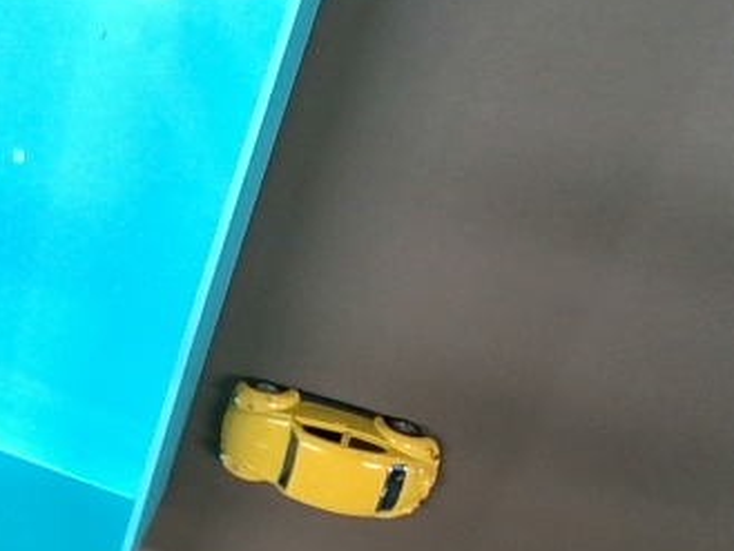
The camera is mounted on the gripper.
> Let me know the depth of the spot at 442,511. (in cm)
43.1
> Could you estimate how far the spot at 476,311 is from the camera? (in cm)
40.6
> Find the depth of the car seen at 333,453. (in cm)
39.1
> Range to the spot at 527,458? (in cm)
42.1
> Distance of the car seen at 333,453 relative to the spot at 103,436? (in cm)
12.7
> Would you say the spot at 215,114 lies more than 20 cm from where the camera is?
Yes
> Give the depth of the spot at 103,436 relative to the camera. (in cm)
43.5
